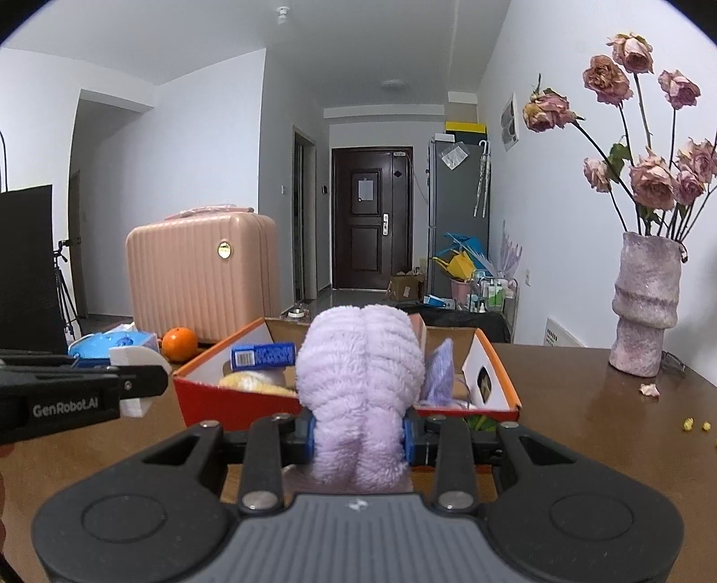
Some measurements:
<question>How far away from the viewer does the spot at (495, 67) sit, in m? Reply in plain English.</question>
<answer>The camera depth at the spot at (495, 67) is 1.92 m.</answer>
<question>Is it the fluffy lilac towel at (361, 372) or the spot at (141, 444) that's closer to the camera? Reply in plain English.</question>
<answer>Between the fluffy lilac towel at (361, 372) and the spot at (141, 444), the one that comes first in depth is the fluffy lilac towel at (361, 372).</answer>
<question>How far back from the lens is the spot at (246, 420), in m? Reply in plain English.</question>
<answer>From the viewpoint of this photo, the spot at (246, 420) is 0.28 m away.</answer>
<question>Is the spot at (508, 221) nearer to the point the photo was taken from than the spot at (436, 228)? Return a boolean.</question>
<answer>True</answer>
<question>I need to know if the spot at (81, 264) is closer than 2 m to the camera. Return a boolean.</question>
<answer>False</answer>
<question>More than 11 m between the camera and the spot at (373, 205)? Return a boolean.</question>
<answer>False</answer>
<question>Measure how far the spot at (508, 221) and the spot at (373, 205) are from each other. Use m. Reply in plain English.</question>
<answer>The straight-line distance between the spot at (508, 221) and the spot at (373, 205) is 2.73 m.</answer>
